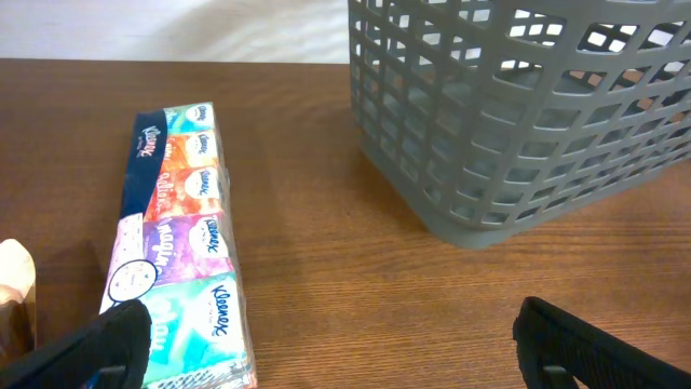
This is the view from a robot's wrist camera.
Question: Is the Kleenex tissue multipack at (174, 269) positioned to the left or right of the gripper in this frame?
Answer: left

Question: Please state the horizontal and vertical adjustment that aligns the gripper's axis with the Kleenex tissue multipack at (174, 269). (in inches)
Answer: 4 in to the left, then 2 in down

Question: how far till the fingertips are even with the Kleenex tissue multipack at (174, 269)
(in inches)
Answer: 4 in

